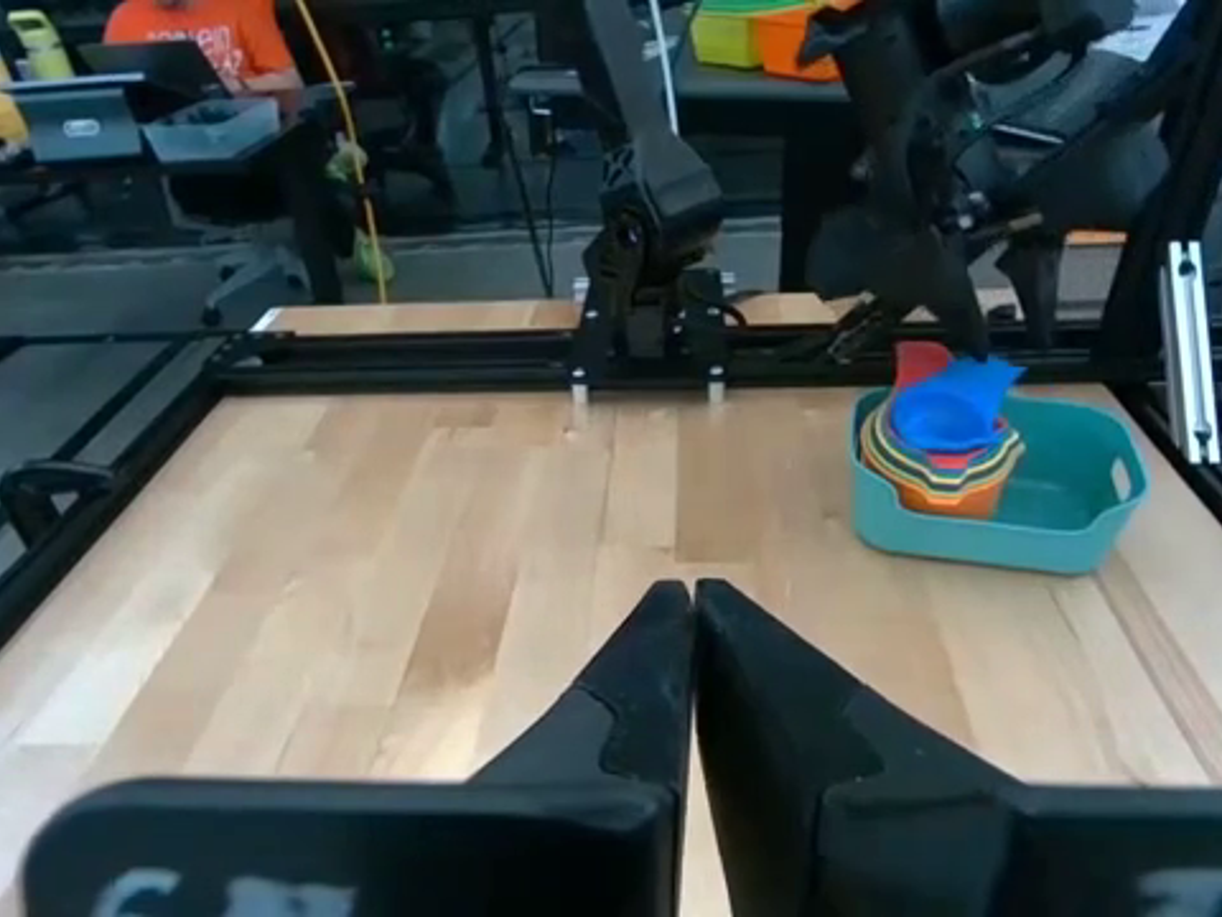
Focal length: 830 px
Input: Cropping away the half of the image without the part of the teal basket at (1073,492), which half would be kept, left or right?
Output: Right
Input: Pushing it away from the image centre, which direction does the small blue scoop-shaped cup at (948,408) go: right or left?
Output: Right
